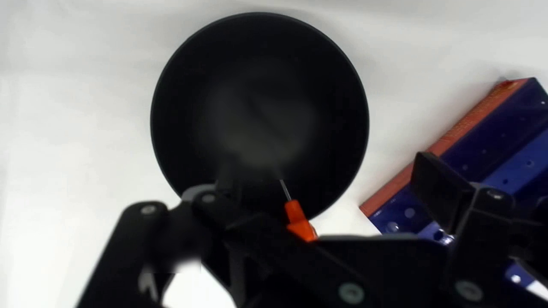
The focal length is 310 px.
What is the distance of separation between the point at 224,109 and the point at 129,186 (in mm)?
138

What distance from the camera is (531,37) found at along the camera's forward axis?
325 mm

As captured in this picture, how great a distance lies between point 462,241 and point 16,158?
417 millimetres

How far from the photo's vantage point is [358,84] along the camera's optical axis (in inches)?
9.77

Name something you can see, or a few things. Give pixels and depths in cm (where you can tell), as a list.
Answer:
- orange handle (299, 220)
- bowl (256, 77): 31.4 cm

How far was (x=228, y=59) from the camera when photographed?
0.982 ft

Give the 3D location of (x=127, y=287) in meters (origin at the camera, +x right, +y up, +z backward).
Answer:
(-0.035, -0.031, -0.074)

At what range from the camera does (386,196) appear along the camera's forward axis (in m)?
0.316

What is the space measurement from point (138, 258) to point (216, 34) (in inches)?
8.92

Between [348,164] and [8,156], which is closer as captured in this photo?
[348,164]

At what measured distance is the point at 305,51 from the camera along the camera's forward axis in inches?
10.99

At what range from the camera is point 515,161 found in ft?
0.922

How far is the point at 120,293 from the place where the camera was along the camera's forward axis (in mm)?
73

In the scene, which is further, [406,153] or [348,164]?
[406,153]

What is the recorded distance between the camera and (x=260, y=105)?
31.6 centimetres

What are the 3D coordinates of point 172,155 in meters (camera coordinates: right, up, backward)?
(-0.092, 0.000, -0.279)

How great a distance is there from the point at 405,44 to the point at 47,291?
1.567 ft

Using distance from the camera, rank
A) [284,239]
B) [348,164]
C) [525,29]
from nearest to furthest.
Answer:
[284,239]
[348,164]
[525,29]
